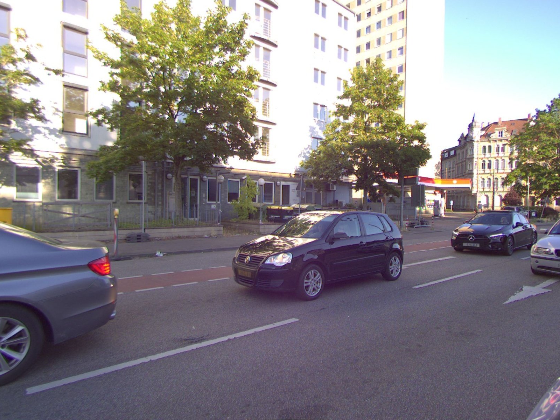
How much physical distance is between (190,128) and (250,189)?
20.7 feet

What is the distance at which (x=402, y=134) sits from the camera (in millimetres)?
22073

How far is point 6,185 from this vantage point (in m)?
15.7

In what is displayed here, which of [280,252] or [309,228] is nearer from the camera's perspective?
[280,252]

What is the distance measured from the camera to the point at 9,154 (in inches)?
619

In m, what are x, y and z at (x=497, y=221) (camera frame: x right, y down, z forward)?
(7.62, 0.38, 11.93)

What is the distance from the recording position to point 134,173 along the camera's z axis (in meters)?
19.4

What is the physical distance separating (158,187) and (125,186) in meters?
4.42

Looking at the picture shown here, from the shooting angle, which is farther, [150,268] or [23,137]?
[23,137]

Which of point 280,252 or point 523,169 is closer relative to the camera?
point 280,252

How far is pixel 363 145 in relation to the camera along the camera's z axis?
20.9m

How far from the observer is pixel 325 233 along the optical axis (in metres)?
6.14

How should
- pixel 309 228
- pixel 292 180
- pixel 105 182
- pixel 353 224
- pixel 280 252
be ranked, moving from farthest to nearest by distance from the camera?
pixel 292 180
pixel 105 182
pixel 309 228
pixel 353 224
pixel 280 252

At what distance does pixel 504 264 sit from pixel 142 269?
9.24 metres

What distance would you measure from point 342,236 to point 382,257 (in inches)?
60.5

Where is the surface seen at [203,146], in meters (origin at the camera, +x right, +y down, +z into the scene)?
(-3.10, -2.49, 14.16)

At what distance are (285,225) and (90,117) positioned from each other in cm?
1184

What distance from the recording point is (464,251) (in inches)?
459

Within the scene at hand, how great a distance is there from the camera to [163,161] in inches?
796

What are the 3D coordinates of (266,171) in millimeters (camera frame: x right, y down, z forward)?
(-989, -2716, 25289)

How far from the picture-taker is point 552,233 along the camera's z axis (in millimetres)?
8449

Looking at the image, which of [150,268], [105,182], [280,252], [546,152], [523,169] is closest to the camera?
[280,252]

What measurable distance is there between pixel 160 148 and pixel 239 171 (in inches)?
312
